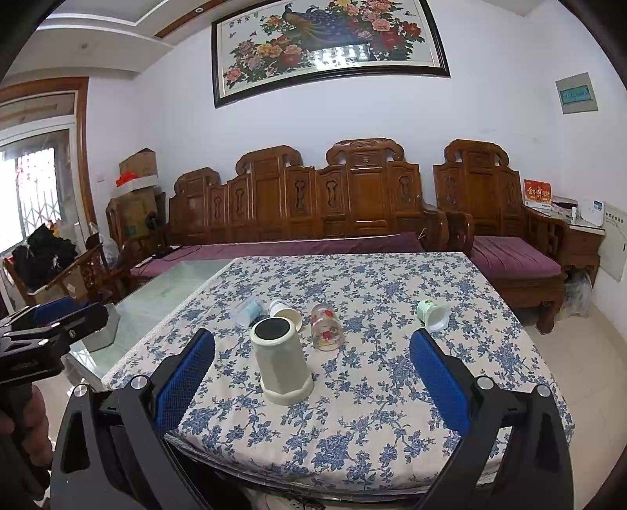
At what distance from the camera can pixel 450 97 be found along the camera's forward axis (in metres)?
1.162

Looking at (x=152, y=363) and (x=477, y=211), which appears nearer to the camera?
(x=152, y=363)

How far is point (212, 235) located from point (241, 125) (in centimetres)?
93.2

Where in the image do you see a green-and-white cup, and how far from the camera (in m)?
(432, 314), 0.461 m

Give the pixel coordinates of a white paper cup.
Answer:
(285,311)

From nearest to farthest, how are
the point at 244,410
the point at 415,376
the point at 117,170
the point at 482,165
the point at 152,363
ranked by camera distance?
the point at 244,410 → the point at 415,376 → the point at 152,363 → the point at 482,165 → the point at 117,170

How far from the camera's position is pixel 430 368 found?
0.291 ft

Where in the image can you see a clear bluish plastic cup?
(247, 310)

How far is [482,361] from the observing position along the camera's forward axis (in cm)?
35.5

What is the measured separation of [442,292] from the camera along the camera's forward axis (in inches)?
23.96

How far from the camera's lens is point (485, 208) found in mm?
1287

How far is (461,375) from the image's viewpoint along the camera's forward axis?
0.237 feet

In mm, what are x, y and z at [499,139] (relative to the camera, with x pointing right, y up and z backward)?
(1332, 885, -1146)

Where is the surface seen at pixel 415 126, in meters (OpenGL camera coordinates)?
(0.699, 0.928, -1.322)

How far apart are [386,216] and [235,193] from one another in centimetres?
114.2

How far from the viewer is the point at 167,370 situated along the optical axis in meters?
0.076

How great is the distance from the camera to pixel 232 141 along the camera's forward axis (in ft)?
5.503

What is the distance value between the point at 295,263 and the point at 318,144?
40.84 inches

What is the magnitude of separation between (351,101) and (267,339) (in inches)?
64.87

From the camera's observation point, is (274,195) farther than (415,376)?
Yes
